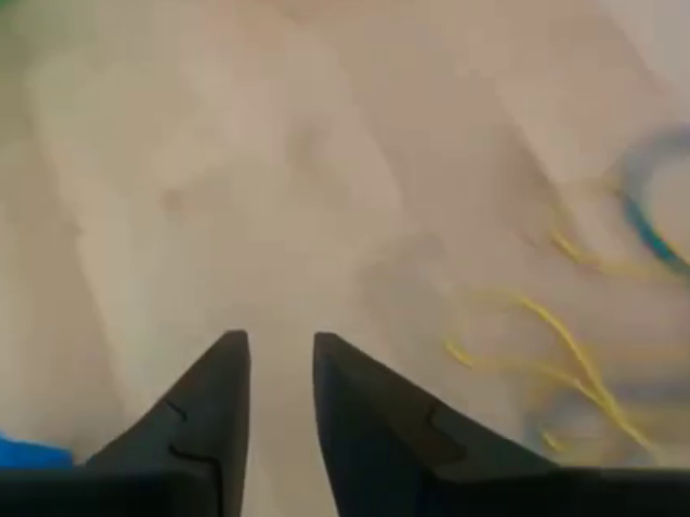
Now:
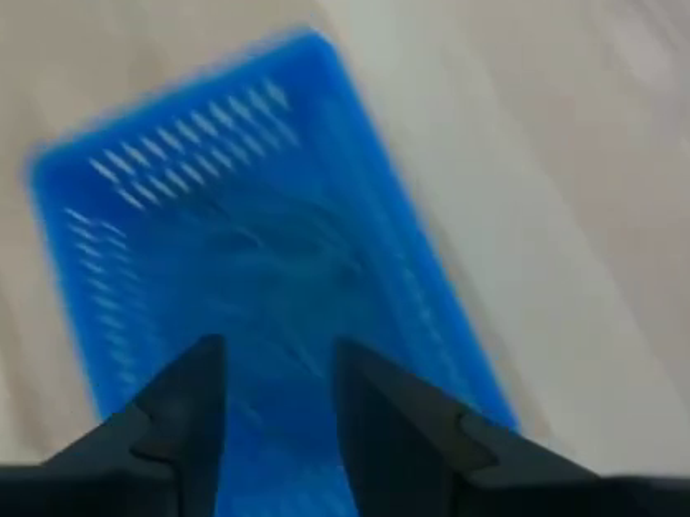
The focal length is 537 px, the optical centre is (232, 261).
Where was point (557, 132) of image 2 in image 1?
[293, 480]
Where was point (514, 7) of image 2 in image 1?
[268, 326]
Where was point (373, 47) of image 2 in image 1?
[134, 354]
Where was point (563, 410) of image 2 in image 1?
out of view
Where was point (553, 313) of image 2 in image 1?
out of view
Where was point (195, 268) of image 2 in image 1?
out of view
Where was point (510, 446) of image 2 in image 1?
on the gripper
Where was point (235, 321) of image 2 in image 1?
out of view
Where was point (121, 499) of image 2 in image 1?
on the gripper
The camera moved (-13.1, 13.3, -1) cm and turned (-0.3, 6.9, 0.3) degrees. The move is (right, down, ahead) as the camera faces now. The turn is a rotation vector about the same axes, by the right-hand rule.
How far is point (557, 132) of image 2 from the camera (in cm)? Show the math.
In image 1: (293, 480)
Lens distortion: small
Without the rotation = (293, 480) rotated by (0.3, -6.9, -0.3) degrees = (229, 475)
Shift in y = 475 - 132 = 343 px
Pixels from centre = 475 - 261 = 214 px
Depth = (focal length * move down - pixels from centre * move ahead) / shift = (537 * 13.3 - 214 * (-1)) / 343 = (7142.1 - (-214)) / 343 = 7356.1 / 343 = 21.4 cm
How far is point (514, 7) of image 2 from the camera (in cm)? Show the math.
In image 1: (268, 326)
Lens distortion: small
Without the rotation = (268, 326) rotated by (0.3, -6.9, -0.3) degrees = (204, 323)
Shift in y = 323 - 7 = 316 px
Pixels from centre = 323 - 261 = 62 px
Depth = (focal length * move down - pixels from centre * move ahead) / shift = (537 * 13.3 - 62 * (-1)) / 316 = (7142.1 - (-62)) / 316 = 7204.1 / 316 = 22.8 cm
